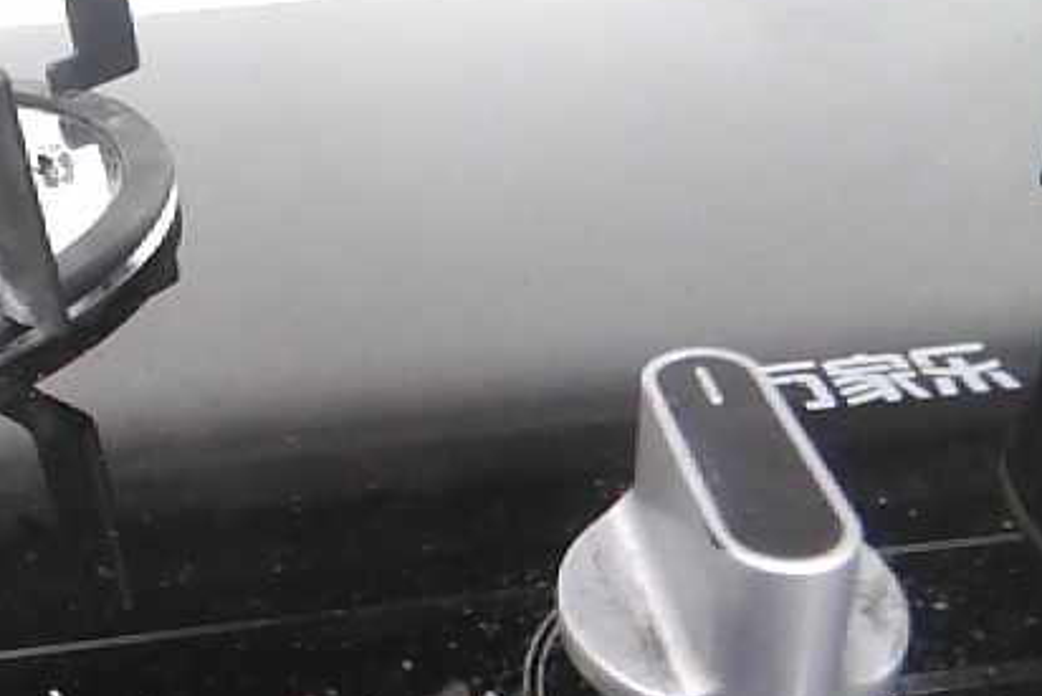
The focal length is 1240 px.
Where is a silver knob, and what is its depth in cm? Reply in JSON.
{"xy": [739, 575], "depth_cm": 13.2}
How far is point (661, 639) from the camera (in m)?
0.15
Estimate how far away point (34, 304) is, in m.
0.25
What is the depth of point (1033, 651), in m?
0.17
